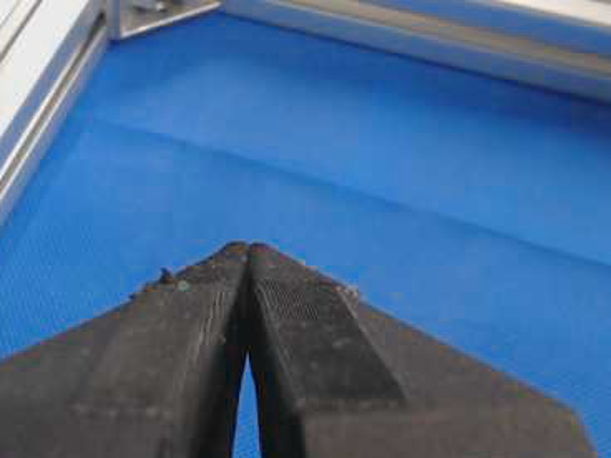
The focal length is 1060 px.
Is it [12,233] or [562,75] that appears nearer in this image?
[12,233]

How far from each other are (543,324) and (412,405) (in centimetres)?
21.1

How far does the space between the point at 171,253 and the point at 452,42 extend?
11.3 cm

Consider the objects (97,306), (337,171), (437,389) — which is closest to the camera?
(437,389)

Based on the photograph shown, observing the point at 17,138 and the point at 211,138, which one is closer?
the point at 17,138

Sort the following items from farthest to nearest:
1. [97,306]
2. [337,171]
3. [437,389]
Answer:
[337,171] → [97,306] → [437,389]

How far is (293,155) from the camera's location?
1.008 ft

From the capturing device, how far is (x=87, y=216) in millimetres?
284

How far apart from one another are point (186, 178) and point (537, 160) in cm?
10.4

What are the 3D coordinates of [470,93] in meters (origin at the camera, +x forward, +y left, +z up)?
(0.333, -0.051, 0.042)

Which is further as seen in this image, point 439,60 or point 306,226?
point 439,60

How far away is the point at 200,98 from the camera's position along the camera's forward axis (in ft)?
1.042

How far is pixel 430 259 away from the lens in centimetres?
28.9

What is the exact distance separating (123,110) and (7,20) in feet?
0.140

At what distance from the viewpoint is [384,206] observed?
0.299 meters

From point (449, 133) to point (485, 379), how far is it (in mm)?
240

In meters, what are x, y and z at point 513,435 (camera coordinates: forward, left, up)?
(0.072, -0.014, -0.014)

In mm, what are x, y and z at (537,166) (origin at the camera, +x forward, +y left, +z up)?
(316, -68, 18)

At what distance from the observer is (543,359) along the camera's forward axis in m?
0.274

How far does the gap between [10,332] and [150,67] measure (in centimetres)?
10.3

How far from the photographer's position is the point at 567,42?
0.325m

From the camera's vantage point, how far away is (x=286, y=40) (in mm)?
338

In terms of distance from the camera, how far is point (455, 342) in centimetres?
27.4
